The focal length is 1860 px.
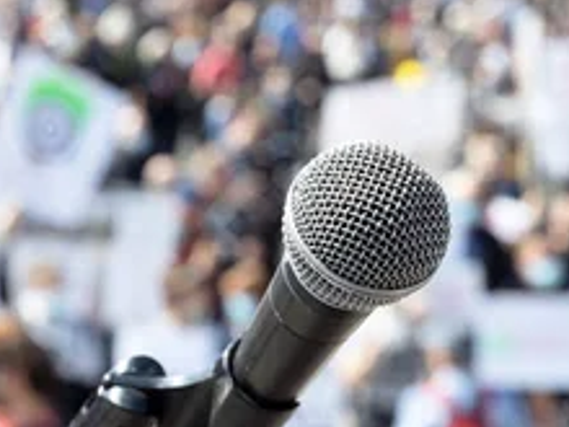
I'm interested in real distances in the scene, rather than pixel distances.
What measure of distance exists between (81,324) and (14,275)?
0.53m

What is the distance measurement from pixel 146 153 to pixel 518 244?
16.6ft

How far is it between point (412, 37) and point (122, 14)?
10.4 feet

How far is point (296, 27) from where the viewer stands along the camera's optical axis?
19.0 metres

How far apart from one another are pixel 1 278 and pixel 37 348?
123 inches

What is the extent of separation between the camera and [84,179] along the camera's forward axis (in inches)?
338

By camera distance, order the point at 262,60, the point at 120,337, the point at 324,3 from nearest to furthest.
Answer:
the point at 120,337
the point at 262,60
the point at 324,3

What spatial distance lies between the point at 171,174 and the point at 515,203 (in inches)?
73.8

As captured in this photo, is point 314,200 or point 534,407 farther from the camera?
point 534,407

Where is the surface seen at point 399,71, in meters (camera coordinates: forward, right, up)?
(15.81, 0.98, 1.21)

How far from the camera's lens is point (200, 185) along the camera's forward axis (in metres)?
10.6

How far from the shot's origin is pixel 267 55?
1669cm

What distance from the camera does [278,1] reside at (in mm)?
21716

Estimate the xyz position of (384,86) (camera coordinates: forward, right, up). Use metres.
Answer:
(10.94, 0.59, 0.75)

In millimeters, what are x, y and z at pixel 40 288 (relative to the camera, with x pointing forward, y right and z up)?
(7741, -1007, -307)

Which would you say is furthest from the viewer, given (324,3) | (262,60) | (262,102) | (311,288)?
(324,3)

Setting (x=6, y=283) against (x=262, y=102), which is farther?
(x=262, y=102)

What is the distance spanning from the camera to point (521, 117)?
14.5 metres

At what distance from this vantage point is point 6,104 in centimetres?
895

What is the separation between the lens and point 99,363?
828 cm

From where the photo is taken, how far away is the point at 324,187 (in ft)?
5.40

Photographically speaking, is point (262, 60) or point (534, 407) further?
point (262, 60)

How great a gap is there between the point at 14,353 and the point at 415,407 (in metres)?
1.82
